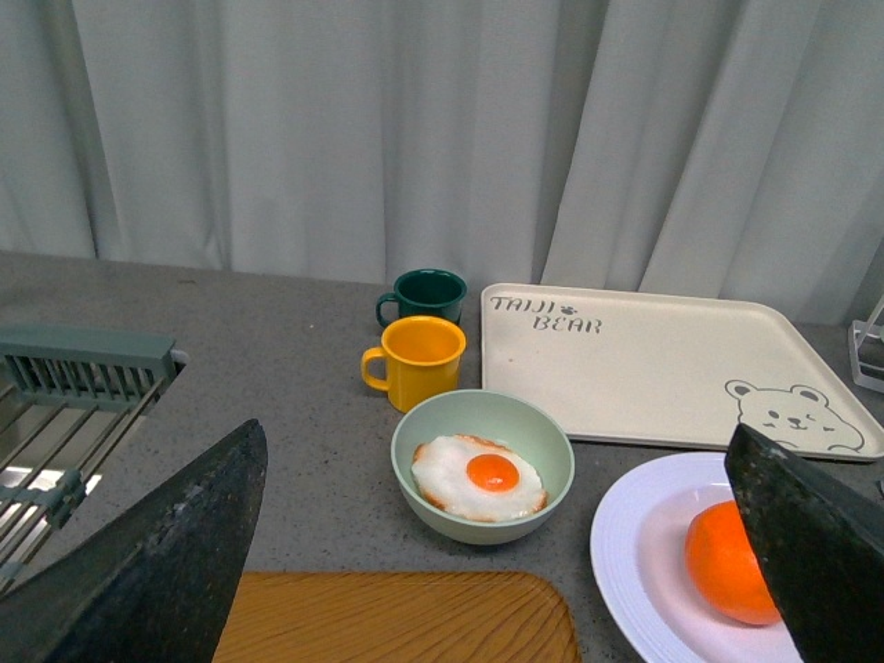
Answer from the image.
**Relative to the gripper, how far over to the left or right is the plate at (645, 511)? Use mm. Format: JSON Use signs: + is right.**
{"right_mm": 143}

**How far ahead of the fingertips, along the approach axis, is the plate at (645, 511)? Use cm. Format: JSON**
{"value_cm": 21.2}

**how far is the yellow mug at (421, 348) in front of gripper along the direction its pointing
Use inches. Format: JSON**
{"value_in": 15.2}

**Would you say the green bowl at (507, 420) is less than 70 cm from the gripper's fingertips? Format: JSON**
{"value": true}

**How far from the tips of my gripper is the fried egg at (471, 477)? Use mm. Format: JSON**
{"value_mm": 337}

